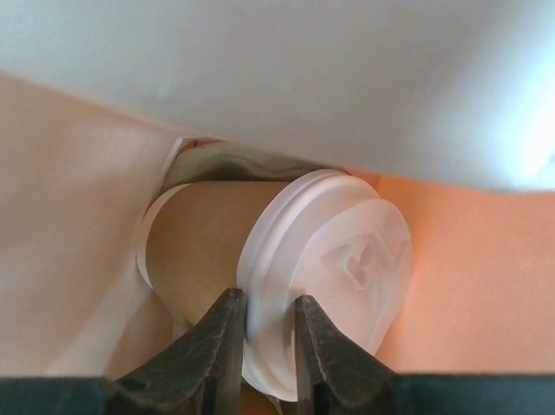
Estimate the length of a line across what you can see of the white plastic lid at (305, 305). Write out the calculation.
True size ≈ 8.2 cm
Endpoints: (259, 390), (371, 187)
Size in the image = √((371 - 259)² + (390 - 187)²) = 232 px
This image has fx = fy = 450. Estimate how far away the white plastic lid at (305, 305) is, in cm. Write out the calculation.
Distance = focal length · true size / size in the image = 450 · 8.2 / 232 = 15.9 cm
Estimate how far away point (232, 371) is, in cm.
10.5
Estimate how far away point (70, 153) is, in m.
0.218
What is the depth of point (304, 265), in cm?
14.5
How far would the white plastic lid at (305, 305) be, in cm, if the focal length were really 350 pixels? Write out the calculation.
Distance = focal length · true size / size in the image = 350 · 8.2 / 232 = 12.4 cm
